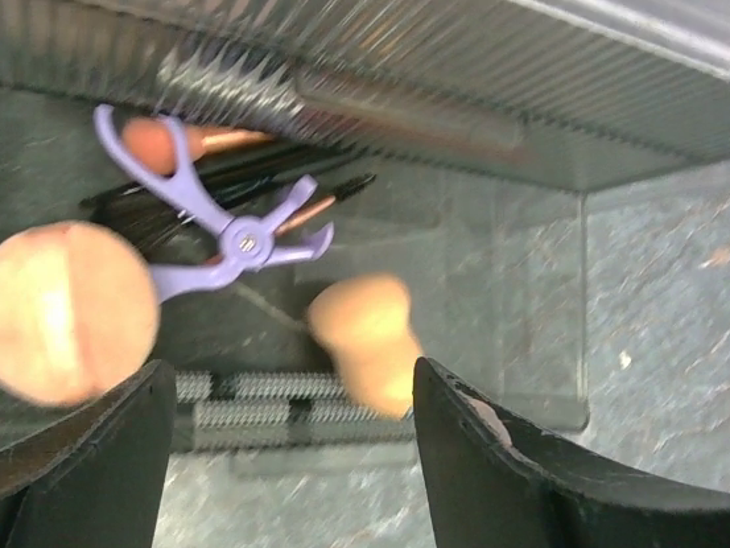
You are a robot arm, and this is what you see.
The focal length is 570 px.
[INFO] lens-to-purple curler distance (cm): 21
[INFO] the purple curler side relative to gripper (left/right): left
